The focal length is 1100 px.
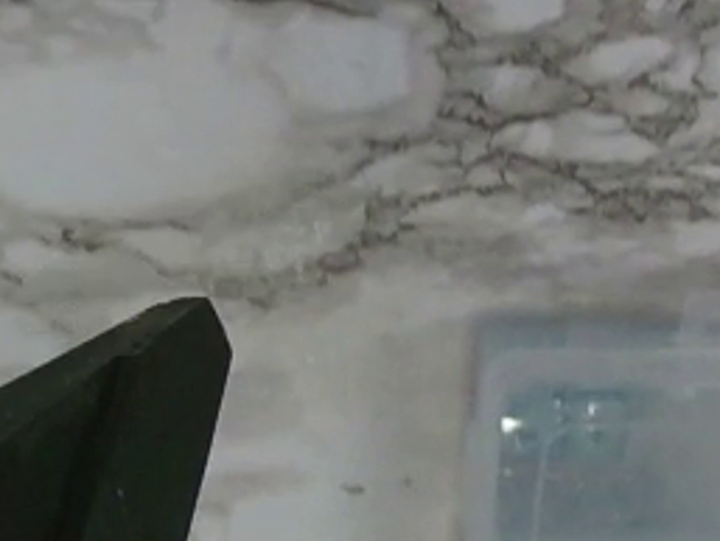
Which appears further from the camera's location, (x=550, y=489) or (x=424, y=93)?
(x=550, y=489)

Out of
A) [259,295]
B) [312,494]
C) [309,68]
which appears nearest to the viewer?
[309,68]

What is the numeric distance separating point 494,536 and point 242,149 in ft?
0.406

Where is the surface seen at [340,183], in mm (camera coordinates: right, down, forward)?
(-4, -21, 272)

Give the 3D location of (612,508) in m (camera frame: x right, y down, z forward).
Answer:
(0.066, 0.063, 0.288)

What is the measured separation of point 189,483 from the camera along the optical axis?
0.484ft

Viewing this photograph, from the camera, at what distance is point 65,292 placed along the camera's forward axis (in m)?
0.280

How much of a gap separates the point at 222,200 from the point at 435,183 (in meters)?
0.051

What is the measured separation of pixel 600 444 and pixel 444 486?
46 millimetres

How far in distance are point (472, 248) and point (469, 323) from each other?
2.1 centimetres

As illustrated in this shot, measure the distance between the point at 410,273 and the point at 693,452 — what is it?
0.088m

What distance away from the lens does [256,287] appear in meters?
0.282

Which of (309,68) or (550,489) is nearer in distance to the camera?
(309,68)

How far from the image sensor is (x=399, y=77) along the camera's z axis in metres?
0.262

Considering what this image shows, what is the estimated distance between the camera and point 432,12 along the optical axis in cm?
25.6

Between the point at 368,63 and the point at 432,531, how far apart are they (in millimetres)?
132

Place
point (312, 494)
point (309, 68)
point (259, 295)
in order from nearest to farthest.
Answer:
point (309, 68), point (259, 295), point (312, 494)

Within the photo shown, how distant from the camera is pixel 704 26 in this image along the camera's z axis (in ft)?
0.848

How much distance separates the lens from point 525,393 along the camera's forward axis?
0.945ft

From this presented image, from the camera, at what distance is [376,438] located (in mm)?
299

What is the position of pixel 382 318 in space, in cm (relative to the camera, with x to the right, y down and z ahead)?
(0.6, 1.2, 28.6)

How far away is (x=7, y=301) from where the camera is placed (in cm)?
28.1

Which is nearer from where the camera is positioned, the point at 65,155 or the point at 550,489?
the point at 65,155
